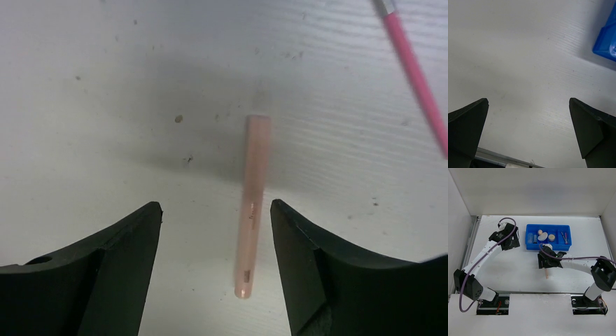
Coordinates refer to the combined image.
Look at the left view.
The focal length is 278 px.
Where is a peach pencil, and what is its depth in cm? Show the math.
Location: (251, 202)
Opposite edges: (241, 205), (262, 207)
Size in the image = √((262 - 241)² + (207 - 205)²) = 21 px
True size ≈ 1.4 cm
Distance = focal length · true size / size in the image = 278 · 1.4 / 21 = 18.5 cm
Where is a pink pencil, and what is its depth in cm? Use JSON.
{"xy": [416, 70], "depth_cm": 13.9}
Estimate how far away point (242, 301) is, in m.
0.214
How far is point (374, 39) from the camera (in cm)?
13.8
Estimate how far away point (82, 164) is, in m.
0.196
